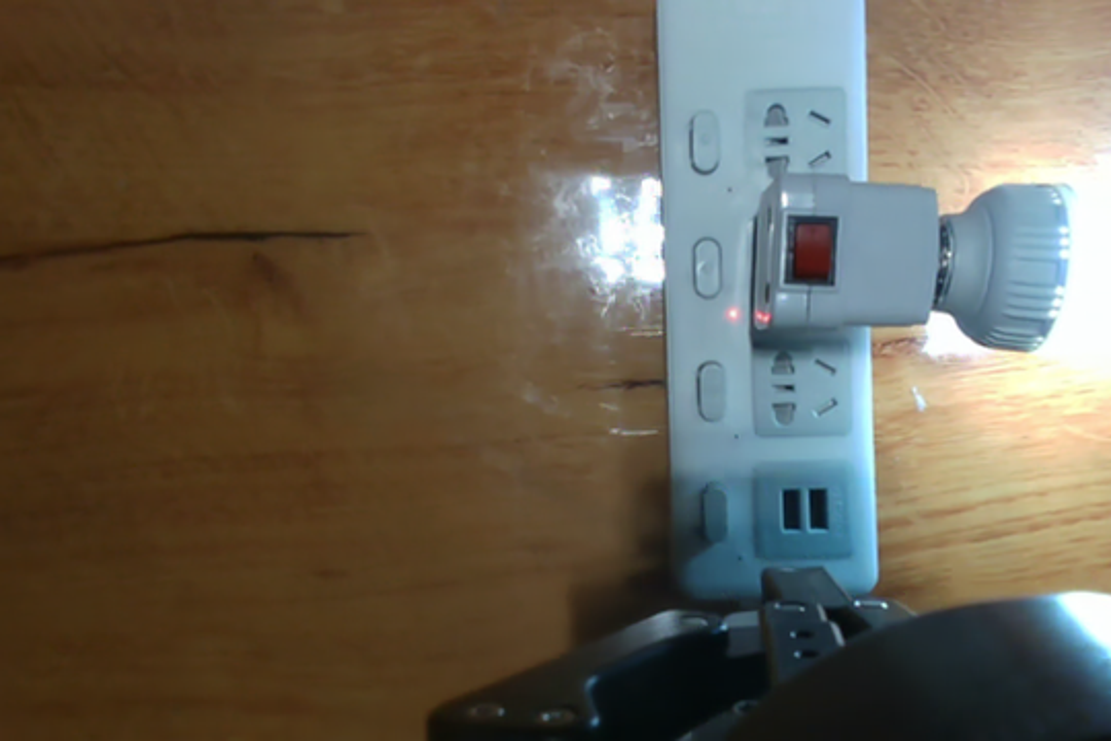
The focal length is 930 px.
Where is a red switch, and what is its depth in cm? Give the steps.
Location: (815, 235)
Endpoints: (811, 223), (811, 280)
Size in the image = 280 - 223 = 57 px
Real size ≈ 1.6 cm
Distance from the camera = focal length * real size / size in the image = 930 * 1.6 / 57 = 26.1 cm
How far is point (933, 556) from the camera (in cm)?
34.9
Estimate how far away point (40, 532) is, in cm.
35.5
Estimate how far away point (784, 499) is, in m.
0.319
